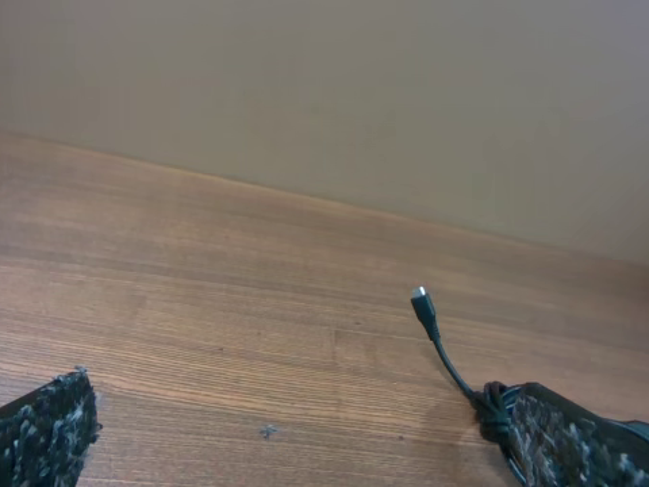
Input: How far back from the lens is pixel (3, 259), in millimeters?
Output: I'd estimate 358 mm.
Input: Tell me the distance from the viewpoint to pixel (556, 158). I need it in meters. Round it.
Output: 0.63 m.
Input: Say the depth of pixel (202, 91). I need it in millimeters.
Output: It's roughly 556 mm from the lens.
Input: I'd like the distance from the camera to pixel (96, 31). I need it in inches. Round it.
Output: I'd estimate 20 in.
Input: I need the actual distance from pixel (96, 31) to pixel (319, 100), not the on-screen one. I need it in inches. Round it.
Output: Around 11 in, point to point.
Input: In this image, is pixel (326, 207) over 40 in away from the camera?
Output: nope
